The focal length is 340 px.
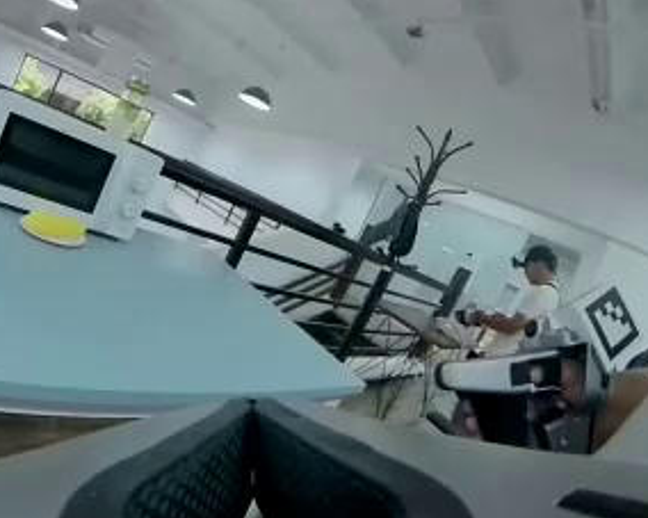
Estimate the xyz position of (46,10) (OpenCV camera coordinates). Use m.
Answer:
(-4.803, -4.560, 3.983)

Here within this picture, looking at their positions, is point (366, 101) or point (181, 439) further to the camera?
point (366, 101)

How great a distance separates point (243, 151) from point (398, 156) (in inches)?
109.82

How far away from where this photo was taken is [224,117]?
5.987 meters

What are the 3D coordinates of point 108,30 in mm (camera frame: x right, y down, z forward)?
(-3946, -4417, 4890)

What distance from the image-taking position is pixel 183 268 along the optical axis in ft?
2.964

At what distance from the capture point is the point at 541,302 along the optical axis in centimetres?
196.4

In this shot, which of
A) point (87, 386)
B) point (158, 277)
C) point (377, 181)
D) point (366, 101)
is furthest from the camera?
point (377, 181)

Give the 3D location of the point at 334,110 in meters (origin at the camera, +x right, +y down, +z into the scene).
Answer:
(0.236, -2.489, 5.557)

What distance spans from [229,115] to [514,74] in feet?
15.464

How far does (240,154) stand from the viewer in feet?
19.813

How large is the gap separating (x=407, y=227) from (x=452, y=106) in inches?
145.63

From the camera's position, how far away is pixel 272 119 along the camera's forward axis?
583.0 centimetres

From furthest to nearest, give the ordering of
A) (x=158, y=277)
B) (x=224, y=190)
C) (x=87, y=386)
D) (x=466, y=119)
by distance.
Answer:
1. (x=466, y=119)
2. (x=224, y=190)
3. (x=158, y=277)
4. (x=87, y=386)

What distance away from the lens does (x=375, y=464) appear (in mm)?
73

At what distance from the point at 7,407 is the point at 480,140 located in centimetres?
514.4

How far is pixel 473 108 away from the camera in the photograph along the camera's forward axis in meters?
4.411

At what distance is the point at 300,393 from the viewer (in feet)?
2.061

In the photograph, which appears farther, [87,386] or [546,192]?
[546,192]

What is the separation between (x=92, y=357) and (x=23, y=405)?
4.45 inches

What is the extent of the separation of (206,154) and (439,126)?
4.093m

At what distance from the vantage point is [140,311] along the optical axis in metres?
0.563
